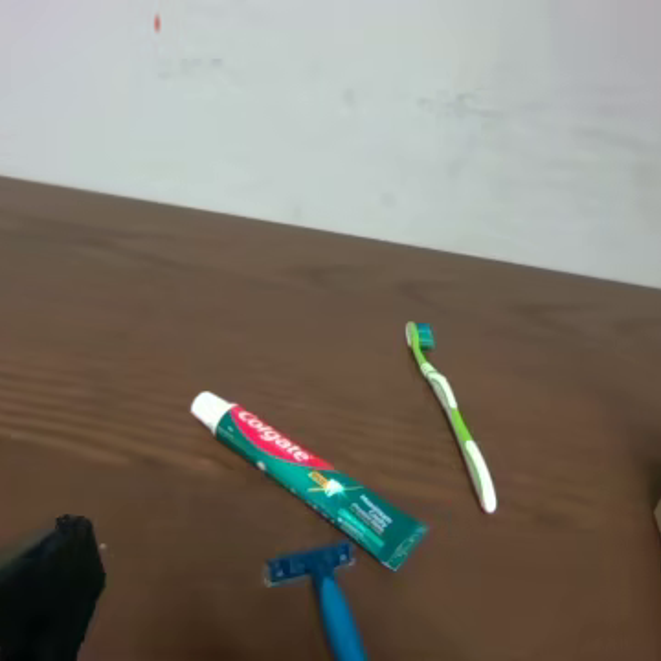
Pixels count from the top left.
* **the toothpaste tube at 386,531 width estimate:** 2.3cm
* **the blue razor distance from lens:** 28.1cm
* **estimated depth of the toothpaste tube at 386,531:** 29.2cm
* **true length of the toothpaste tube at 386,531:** 14.5cm
